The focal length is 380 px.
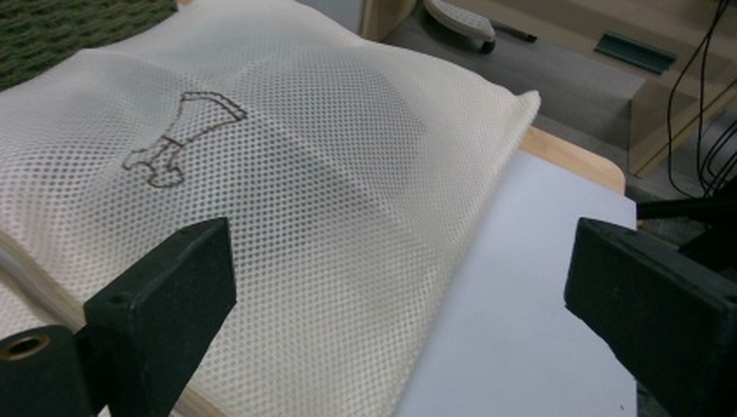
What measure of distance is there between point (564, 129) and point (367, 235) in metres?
1.501

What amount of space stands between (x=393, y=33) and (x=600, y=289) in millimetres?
1819

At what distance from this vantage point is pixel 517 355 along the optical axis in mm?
256

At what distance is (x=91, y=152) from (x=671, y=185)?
1.674 metres

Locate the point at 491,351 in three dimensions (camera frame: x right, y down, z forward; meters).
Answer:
(0.083, 0.098, 0.255)

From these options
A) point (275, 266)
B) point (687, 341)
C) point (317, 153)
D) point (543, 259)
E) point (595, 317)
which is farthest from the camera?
point (543, 259)

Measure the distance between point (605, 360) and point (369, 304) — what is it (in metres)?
0.176

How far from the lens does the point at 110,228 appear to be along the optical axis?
0.205 m

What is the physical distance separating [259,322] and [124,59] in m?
0.220

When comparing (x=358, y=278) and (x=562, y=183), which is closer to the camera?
(x=358, y=278)

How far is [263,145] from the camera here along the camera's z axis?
233 mm

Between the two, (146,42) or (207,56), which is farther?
(146,42)

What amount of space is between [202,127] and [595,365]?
0.305 metres

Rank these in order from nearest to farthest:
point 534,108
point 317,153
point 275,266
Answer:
1. point 275,266
2. point 317,153
3. point 534,108

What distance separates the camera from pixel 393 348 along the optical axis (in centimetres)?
22.2

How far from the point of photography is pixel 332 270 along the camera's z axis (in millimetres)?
225

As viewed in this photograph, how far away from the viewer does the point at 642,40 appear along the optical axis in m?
1.116

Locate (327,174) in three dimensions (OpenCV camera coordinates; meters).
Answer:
(-0.025, -0.021, 0.236)

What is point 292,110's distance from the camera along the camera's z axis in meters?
0.251

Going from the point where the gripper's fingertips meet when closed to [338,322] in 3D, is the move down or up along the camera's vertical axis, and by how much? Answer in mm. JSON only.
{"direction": "down", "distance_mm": 59}

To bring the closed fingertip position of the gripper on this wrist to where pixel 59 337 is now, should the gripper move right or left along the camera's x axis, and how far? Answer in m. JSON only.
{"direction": "left", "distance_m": 0.055}

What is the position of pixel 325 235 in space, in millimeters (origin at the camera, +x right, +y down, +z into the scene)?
(-25, 17, 228)

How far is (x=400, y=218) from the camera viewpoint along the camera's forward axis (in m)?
0.252

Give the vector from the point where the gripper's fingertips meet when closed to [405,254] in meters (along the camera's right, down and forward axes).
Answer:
(0.016, 0.024, 0.135)

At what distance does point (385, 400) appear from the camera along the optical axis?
206 millimetres

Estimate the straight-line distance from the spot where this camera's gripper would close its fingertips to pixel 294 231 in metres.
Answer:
0.121

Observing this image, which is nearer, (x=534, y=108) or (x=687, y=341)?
(x=687, y=341)
